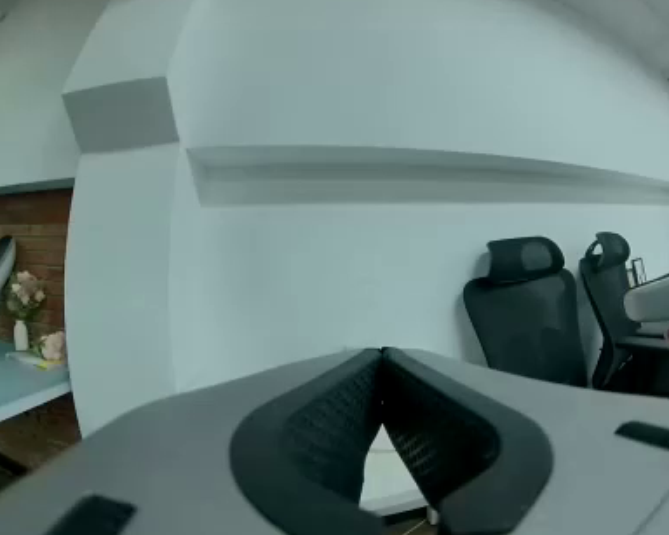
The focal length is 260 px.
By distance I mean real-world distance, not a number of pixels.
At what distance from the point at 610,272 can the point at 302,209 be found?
1468 mm

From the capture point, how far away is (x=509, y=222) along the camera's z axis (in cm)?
101.4

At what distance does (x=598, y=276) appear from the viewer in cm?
86.1

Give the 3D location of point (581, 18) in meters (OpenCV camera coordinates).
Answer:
(1.967, -2.008, 0.959)

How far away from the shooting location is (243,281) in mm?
948

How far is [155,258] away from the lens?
0.744m

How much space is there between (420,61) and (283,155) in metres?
0.691

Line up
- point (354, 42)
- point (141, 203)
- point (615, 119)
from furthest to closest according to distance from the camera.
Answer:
point (615, 119), point (354, 42), point (141, 203)

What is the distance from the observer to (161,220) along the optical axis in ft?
2.454

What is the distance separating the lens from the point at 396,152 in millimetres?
862

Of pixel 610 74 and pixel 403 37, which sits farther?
pixel 610 74

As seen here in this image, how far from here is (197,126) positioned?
0.787 meters

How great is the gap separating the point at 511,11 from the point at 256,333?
86.00 inches

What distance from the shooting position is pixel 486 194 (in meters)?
1.011

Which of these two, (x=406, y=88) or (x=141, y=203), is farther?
(x=406, y=88)

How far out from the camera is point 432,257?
98.7 cm

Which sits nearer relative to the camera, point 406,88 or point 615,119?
point 406,88

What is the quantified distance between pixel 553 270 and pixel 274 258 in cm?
112.4

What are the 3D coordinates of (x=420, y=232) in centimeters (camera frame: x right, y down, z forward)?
(33.7, -13.3, 98.9)

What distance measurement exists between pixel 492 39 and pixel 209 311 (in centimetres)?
178.3

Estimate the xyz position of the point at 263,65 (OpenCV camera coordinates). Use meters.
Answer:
(-0.291, -0.724, 0.800)

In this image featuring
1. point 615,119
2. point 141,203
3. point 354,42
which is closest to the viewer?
point 141,203

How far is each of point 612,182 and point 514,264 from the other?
1140 mm
